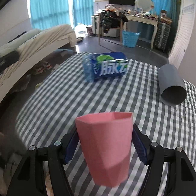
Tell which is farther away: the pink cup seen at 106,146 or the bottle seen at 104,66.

the bottle

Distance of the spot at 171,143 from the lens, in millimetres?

130 millimeters

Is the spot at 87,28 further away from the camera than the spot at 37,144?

yes

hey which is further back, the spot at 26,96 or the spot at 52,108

the spot at 26,96

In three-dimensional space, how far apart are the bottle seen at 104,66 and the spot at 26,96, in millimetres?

1249 millimeters

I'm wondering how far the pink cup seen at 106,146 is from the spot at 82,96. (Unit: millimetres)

165 millimeters

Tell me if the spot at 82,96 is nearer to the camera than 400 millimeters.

yes

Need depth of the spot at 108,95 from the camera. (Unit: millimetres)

221 millimeters

